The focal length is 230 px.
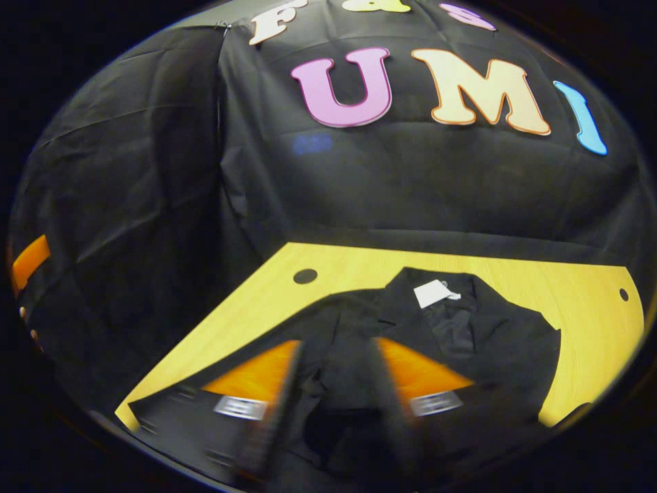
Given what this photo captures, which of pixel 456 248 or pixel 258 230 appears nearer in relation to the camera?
pixel 456 248

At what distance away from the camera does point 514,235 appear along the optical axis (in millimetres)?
521

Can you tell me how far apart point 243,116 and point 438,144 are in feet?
2.034

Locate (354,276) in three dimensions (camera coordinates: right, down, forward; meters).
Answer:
(0.050, 0.064, 0.431)

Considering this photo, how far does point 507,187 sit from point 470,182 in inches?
4.68

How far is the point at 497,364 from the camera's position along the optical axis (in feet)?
0.617

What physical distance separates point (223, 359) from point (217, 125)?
2.670ft

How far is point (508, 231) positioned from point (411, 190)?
0.341 m

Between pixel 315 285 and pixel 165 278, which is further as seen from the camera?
pixel 165 278

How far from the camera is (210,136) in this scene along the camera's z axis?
62.2 centimetres

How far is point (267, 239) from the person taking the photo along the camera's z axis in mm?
804

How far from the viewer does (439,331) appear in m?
0.272

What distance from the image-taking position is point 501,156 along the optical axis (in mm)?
434

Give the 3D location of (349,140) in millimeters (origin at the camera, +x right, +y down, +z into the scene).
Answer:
(59, -353, 590)

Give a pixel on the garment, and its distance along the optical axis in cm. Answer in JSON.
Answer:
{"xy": [480, 335], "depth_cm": 24.2}

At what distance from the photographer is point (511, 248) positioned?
1.770ft

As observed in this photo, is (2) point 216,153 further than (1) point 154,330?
Yes

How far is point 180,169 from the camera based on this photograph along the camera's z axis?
575 mm

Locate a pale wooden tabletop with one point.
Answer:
(582, 301)
